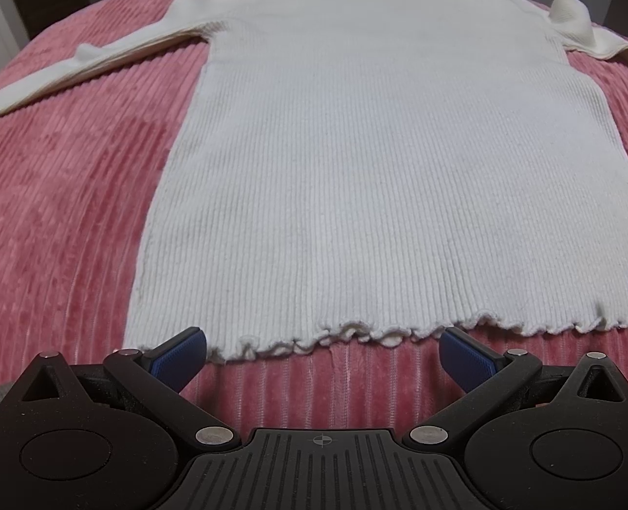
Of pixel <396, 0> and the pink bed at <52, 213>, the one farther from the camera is pixel <396, 0>.
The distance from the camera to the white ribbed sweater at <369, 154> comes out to 20.2 cm.
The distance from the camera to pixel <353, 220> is 18.1 cm.
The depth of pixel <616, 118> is 21.9 cm.
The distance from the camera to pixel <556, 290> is 15.1 cm.
